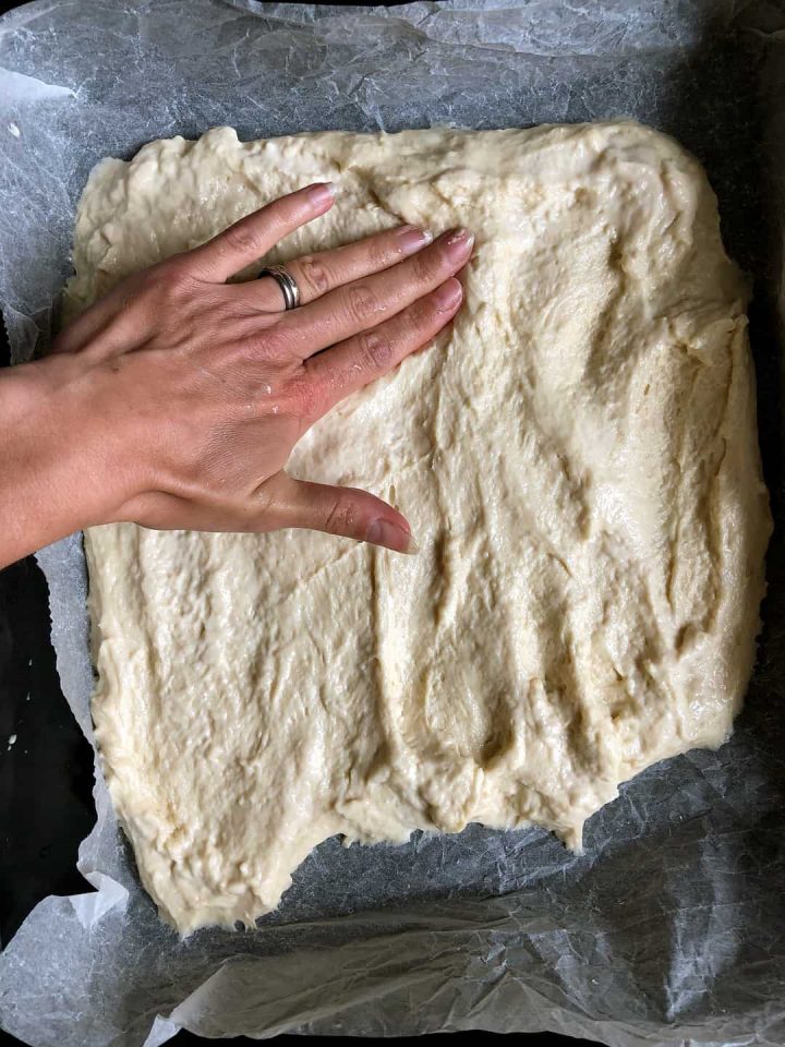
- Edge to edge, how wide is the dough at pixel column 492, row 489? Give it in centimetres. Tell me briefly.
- Roughly 30.9 centimeters.
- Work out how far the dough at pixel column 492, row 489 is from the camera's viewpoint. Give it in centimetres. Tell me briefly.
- It's roughly 50.6 centimeters from the lens.
